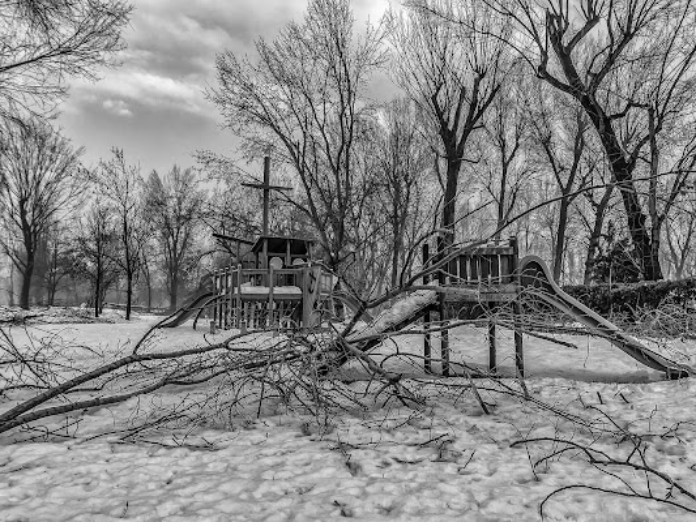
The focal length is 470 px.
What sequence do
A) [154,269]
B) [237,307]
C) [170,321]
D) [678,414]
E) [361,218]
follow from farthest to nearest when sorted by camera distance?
[154,269]
[361,218]
[170,321]
[237,307]
[678,414]

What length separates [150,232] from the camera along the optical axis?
25.7 m

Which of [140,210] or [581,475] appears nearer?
[581,475]

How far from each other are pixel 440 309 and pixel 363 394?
1910 millimetres

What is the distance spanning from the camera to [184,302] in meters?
12.4

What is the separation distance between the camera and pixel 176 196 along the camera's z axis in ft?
94.1

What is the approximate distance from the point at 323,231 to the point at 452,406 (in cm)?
1210

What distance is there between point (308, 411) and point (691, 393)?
3.70 metres

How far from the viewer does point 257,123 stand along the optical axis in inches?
635

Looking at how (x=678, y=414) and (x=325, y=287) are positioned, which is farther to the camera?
(x=325, y=287)

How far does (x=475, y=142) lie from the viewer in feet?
65.2

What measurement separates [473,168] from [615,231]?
304 inches

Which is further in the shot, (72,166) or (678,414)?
(72,166)

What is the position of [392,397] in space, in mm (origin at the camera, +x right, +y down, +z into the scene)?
(415, 1278, 4447)

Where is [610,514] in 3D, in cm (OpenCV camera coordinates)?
(116, 113, 212)

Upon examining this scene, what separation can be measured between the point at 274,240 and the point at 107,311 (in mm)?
20450

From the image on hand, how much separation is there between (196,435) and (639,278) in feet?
43.1

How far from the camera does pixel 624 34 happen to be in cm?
1195

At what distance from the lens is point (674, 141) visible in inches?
543

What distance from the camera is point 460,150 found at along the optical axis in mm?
14646

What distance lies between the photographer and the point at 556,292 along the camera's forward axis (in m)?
5.69

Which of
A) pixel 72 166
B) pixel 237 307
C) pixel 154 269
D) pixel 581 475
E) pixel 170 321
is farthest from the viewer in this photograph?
pixel 154 269

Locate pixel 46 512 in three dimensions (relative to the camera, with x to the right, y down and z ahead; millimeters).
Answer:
(-1265, 1054, 1973)
